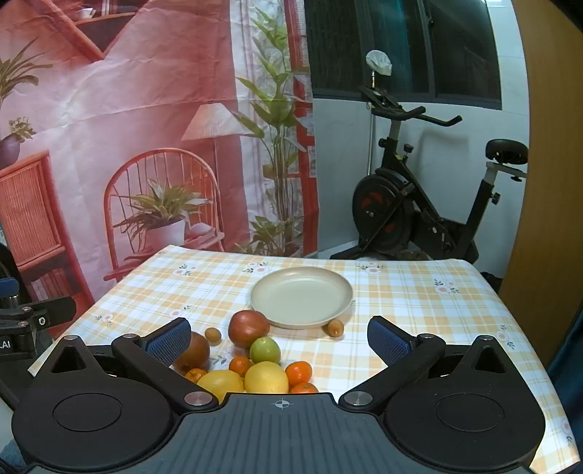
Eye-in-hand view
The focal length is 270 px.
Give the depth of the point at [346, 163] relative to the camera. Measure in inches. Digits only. 65.2
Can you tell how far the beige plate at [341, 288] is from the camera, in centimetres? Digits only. 53.7
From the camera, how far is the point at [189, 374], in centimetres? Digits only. 34.7
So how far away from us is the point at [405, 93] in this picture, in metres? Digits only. 1.489
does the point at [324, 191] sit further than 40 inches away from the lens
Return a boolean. true
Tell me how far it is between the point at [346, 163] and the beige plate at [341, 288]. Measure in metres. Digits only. 1.335
